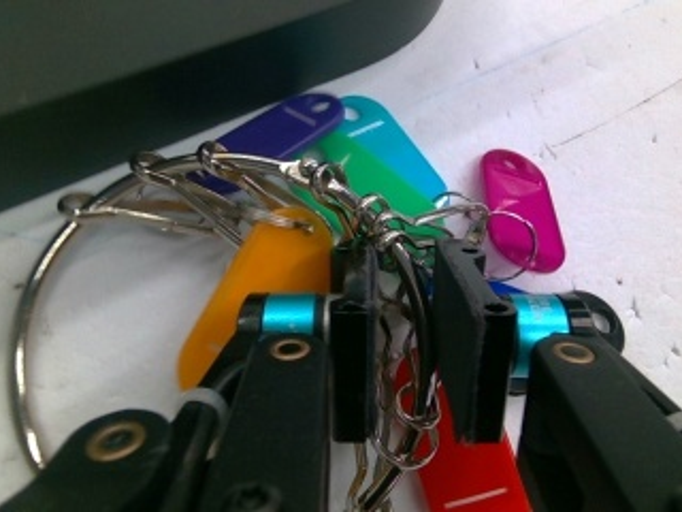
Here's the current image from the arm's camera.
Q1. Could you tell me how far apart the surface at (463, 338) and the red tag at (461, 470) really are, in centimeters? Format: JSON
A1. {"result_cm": 3.3}

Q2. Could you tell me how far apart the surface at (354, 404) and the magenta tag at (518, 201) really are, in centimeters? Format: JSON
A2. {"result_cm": 8.8}

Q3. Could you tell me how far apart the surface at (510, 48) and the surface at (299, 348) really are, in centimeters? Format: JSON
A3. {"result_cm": 14.8}

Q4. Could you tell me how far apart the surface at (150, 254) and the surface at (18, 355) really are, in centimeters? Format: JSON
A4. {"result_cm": 3.4}

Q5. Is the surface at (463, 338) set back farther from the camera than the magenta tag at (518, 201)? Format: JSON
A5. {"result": false}

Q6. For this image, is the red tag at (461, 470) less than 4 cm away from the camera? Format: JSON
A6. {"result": false}

